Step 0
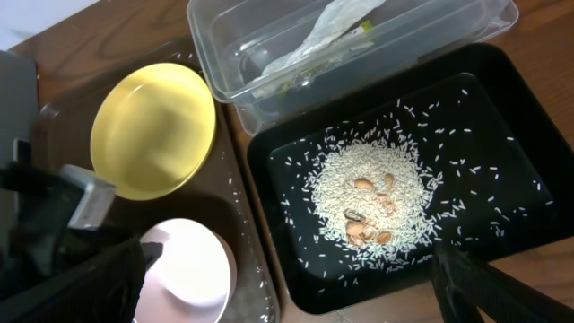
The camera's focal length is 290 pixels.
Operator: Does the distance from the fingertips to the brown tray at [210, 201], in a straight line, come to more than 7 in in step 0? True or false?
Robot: True.
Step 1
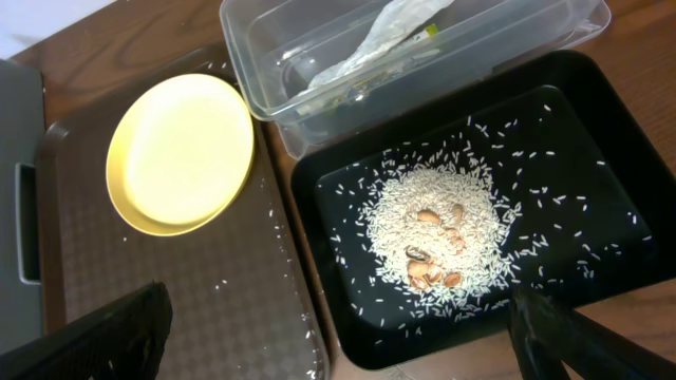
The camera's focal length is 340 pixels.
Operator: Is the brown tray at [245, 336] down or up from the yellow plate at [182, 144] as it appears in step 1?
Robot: down
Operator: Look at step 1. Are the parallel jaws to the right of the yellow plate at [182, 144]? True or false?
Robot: True.
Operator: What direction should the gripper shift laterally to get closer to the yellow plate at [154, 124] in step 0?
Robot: left
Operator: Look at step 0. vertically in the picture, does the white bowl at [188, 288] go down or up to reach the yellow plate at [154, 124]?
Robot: up
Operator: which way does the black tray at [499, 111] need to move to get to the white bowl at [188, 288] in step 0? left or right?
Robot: left
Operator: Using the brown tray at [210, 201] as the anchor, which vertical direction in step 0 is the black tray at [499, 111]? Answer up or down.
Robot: up
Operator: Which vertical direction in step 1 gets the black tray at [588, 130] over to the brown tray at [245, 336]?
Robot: down
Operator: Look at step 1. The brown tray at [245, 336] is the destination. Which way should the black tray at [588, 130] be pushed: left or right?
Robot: left
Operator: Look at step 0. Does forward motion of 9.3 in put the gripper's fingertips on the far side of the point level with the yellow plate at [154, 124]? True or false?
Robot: False.
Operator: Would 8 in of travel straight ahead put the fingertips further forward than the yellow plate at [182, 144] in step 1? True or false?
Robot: False.
